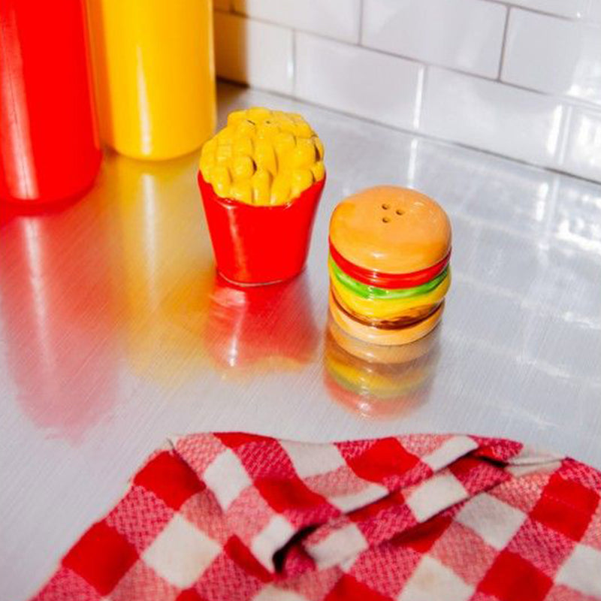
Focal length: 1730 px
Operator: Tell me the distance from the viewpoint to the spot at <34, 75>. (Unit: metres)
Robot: ~0.854 m
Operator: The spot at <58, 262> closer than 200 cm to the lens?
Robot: yep
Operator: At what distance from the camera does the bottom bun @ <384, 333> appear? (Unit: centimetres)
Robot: ~80.5 cm
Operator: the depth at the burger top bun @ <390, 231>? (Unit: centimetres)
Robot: ~77.6 cm
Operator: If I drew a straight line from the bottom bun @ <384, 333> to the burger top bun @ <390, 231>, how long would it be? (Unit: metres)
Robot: ~0.055 m
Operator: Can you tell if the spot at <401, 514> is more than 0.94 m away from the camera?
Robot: nope
